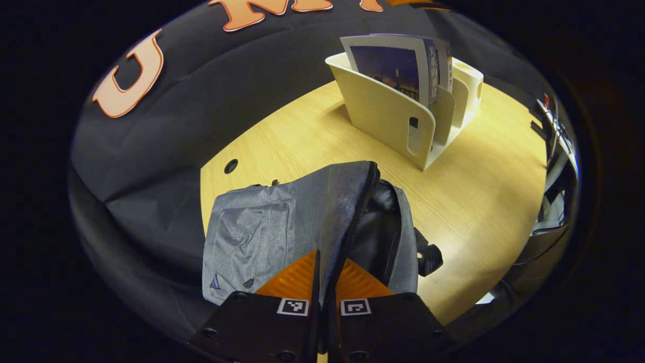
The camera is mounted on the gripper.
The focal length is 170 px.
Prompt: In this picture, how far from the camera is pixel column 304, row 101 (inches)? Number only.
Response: 20.7

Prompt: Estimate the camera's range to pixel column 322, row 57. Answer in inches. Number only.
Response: 17.9

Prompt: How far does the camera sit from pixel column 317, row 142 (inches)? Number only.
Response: 15.2

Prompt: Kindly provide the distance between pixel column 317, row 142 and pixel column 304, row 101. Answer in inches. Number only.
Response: 10.2

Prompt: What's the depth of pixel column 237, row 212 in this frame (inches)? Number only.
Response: 11.5

